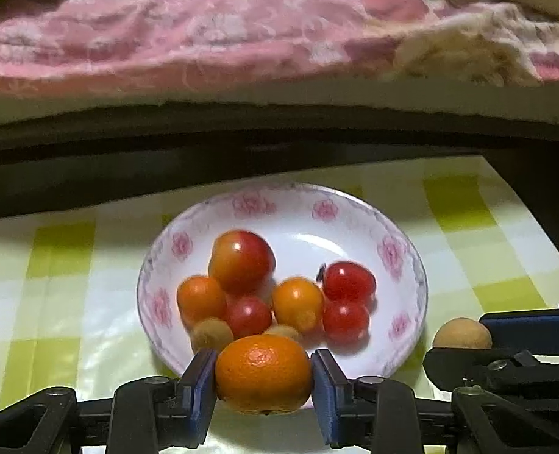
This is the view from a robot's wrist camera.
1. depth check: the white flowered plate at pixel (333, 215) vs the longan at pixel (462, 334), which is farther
white flowered plate
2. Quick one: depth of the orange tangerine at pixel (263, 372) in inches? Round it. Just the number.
5
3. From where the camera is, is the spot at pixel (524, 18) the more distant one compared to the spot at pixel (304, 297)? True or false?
true
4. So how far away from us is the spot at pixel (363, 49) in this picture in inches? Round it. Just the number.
12
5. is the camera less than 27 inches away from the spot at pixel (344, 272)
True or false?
true
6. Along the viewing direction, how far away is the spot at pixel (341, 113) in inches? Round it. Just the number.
14
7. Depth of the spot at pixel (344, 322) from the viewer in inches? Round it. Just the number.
10
